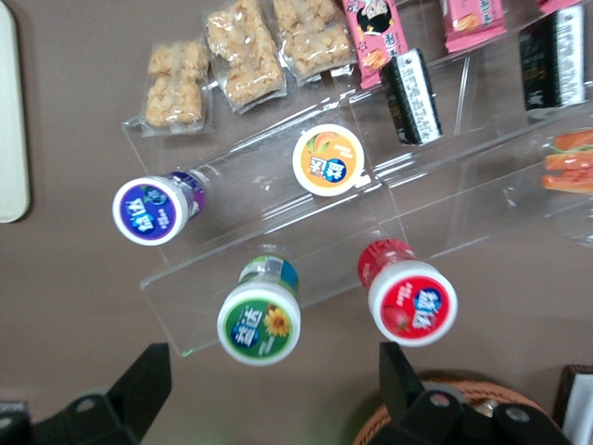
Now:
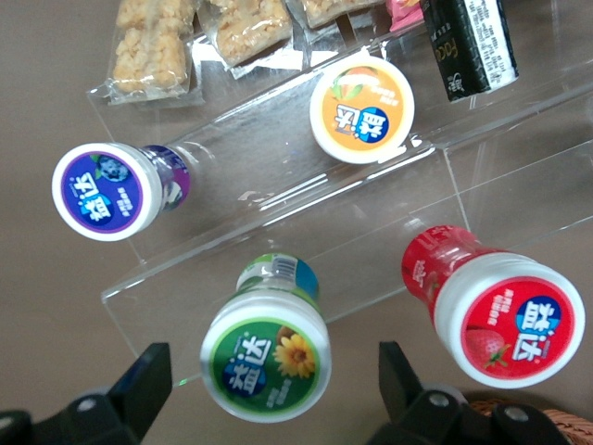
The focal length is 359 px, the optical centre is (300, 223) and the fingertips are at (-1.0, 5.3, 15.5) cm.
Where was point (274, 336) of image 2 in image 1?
[264, 309]
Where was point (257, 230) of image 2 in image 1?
[254, 238]
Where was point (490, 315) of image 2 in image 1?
[398, 299]
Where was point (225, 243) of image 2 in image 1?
[231, 248]
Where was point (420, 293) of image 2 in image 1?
[366, 285]
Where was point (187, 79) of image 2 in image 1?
[202, 116]
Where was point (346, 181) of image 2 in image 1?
[320, 204]
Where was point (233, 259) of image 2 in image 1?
[237, 259]
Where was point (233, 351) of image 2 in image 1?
[238, 318]
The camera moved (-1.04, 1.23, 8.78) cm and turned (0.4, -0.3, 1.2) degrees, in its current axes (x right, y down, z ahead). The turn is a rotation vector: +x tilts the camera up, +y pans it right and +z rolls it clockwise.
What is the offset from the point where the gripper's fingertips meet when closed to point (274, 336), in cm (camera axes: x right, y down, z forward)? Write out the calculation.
In image 1: (264, 309)
Lens distortion: small
With the camera's turn undone = (264, 309) rotated by (-0.4, 0.3, -1.2) degrees = (268, 312)
Shift in y = 312 - 336 = -24 px
Pixels from centre = 312 - 223 = 89 px
Depth = (focal length * move down - pixels from centre * move ahead) / shift = (359 * 1.23 - 89 * 8.78) / (-24) = (441.57 - 781.42) / (-24) = -339.85 / (-24) = 14.2 cm
Right of the camera = (x - centre x) * depth / focal length = (274 - 300) * 14.2 / 359 = -1.0 cm
Down from the camera = (y - centre y) * depth / focal length = (336 - 223) * 14.2 / 359 = 4.5 cm
From the fingertips = (right, down, depth) - fingertips = (-1.0, 4.5, 14.2) - (-1.0, 5.3, 15.5) = (0.0, -0.8, -1.3) cm
If I closed now, would that point be between the fingertips? maybe
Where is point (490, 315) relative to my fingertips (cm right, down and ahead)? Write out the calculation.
In image 1: (398, 299)
Lens distortion: small
With the camera's turn undone = (398, 299) rotated by (-0.4, 0.3, -1.2) degrees = (402, 300)
Shift in x = 402 - 490 = -88 px
Pixels from centre = 402 - 300 = 102 px
Depth = (focal length * move right - pixels from centre * move ahead) / shift = (359 * (-1.04) - 102 * 8.78) / (-88) = (-373.36 - 895.56) / (-88) = -1268.92 / (-88) = 14.4 cm
Right of the camera = (x - centre x) * depth / focal length = (490 - 300) * 14.4 / 359 = 7.6 cm
Down from the camera = (y - centre y) * depth / focal length = (315 - 223) * 14.4 / 359 = 3.7 cm
From the fingertips = (right, down, depth) - fingertips = (7.6, 3.7, 14.4) - (-1.0, 5.3, 15.5) = (8.6, -1.6, -1.1) cm
If I closed now, would that point be between the fingertips? no
